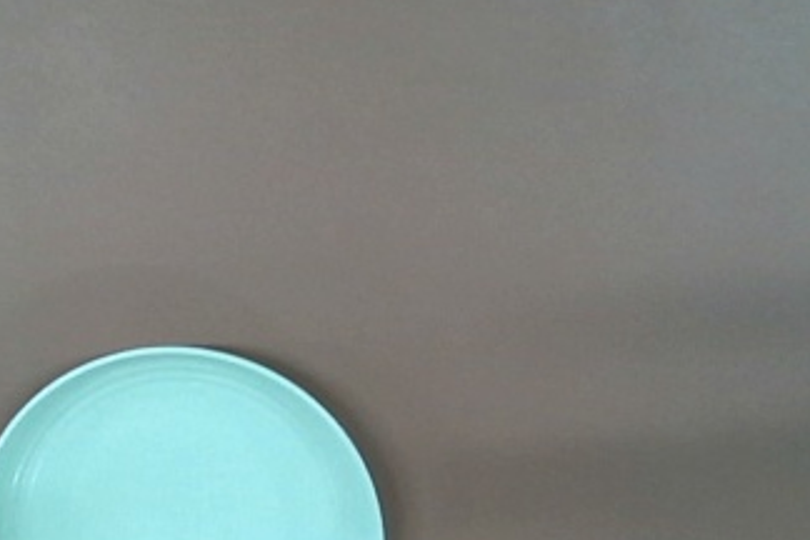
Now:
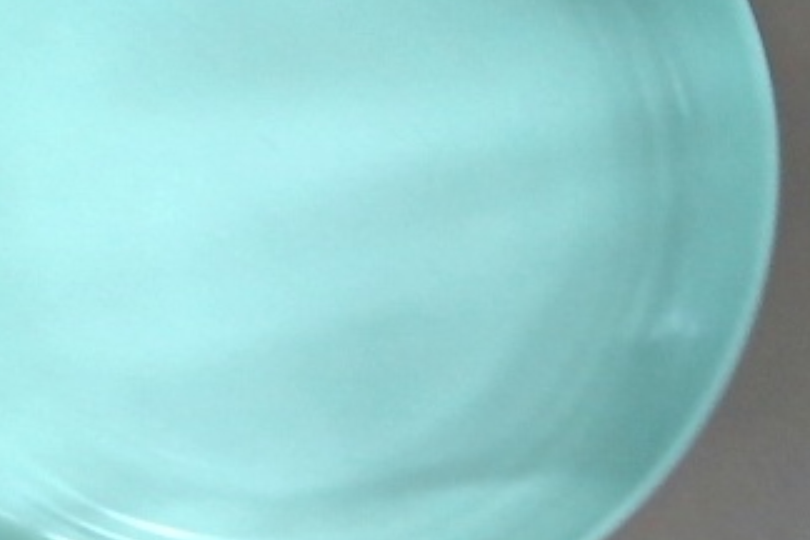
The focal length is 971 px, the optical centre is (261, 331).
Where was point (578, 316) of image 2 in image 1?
out of view
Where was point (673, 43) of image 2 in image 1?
[348, 470]
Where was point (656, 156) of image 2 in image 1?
[347, 515]
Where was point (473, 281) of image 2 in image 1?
out of view
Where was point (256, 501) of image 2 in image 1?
out of view
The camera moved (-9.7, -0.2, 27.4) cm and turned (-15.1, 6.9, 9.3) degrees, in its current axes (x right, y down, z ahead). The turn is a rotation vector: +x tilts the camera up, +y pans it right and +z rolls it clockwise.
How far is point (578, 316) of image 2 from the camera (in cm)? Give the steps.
In image 1: out of view, so can't triangulate
Estimated depth ≈ 22.3 cm
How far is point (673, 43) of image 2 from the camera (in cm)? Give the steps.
In image 1: (348, 470)
Lens distortion: small
Corrected for the turn = (348, 470) rotated by (15.1, -6.9, -9.3) degrees = (231, 207)
Parallax in x = 231 - 673 = -442 px
Pixels from centre = 231 - 261 = -30 px
Depth = (focal length * move right - pixels from centre * move ahead) / parallax = (971 * (-9.7) - (-30) * 27.4) / (-442) = (-9418.7 - (-822)) / (-442) = -8596.7 / (-442) = 19.4 cm
